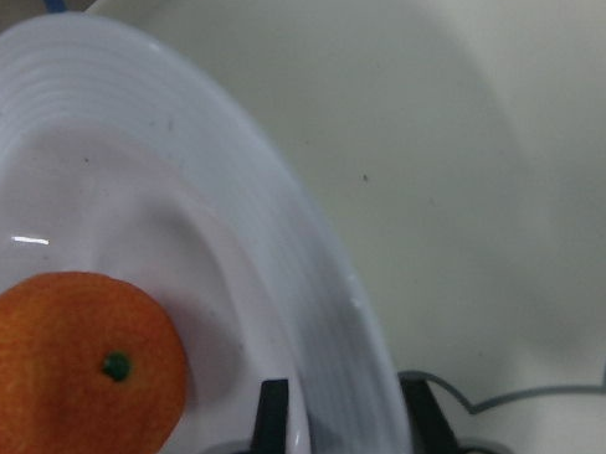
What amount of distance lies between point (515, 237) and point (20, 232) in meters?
0.154

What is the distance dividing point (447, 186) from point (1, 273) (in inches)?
5.90

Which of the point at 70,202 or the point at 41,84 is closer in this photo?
the point at 41,84

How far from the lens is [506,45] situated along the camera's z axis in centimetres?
14.5

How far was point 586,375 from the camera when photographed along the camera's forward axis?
0.146 meters

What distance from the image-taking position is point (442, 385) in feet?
0.547

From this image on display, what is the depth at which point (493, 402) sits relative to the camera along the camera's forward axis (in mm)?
160

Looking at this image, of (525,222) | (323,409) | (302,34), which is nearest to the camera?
(323,409)

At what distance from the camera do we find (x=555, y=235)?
145mm

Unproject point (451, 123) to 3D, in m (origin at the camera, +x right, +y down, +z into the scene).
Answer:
(0.040, -0.028, 0.155)

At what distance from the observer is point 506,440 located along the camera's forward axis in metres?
0.159

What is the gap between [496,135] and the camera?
0.490 ft

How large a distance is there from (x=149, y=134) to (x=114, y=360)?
0.066 m

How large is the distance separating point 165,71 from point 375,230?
0.078m

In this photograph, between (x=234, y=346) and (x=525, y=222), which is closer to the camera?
(x=525, y=222)

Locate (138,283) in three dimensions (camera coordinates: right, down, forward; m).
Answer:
(-0.053, 0.018, 0.187)

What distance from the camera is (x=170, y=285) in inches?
7.16

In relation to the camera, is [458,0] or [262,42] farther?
[262,42]

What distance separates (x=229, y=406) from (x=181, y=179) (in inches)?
3.24

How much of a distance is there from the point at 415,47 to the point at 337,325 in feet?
0.276

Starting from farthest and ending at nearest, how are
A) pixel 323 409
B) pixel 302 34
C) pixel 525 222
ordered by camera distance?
1. pixel 302 34
2. pixel 525 222
3. pixel 323 409

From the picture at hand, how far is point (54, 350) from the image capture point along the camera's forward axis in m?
0.147

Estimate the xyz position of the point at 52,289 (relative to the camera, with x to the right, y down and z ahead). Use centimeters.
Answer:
(-6.8, 1.7, 15.9)
